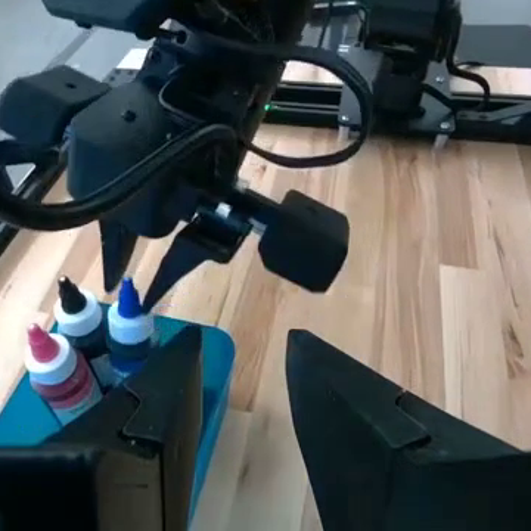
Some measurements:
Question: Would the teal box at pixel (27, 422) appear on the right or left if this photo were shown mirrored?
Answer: Right

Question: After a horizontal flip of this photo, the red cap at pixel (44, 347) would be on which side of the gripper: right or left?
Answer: Right

